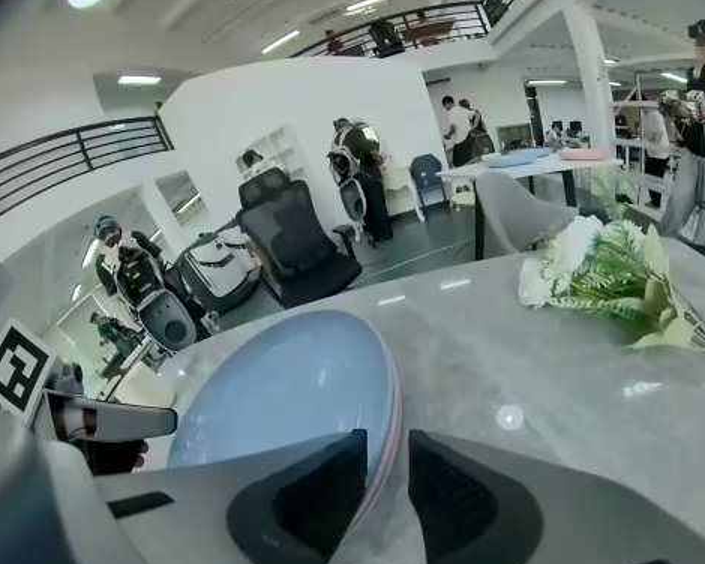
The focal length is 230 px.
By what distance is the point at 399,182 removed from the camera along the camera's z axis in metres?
2.88

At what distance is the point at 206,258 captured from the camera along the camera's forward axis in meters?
2.88

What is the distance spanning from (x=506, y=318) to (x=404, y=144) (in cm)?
343.7

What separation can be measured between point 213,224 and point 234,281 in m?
1.37

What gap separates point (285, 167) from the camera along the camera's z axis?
3224mm

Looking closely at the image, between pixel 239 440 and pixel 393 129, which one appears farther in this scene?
pixel 393 129

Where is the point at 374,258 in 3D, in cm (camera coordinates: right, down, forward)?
(24.1, -26.4, 255.1)

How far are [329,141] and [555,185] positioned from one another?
3.43 metres

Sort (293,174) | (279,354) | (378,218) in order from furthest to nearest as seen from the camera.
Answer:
(293,174), (378,218), (279,354)

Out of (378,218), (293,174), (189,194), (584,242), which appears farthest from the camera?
(189,194)

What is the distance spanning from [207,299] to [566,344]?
355.4cm

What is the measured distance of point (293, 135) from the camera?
9.945 ft

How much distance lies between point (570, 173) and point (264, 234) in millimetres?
1741

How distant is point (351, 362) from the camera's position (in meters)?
0.18

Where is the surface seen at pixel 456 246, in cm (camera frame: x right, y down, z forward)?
(99.5, -36.6, 205.8)

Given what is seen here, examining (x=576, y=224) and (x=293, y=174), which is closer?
(x=576, y=224)

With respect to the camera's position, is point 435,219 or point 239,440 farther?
point 435,219

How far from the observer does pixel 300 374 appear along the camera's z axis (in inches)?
7.95

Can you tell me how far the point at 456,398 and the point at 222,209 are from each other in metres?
4.34

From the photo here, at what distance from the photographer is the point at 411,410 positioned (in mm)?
162

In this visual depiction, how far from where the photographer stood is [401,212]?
330.3 cm

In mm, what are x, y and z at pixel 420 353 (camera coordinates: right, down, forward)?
(68, 71, 210)

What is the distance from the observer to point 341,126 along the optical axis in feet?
7.90
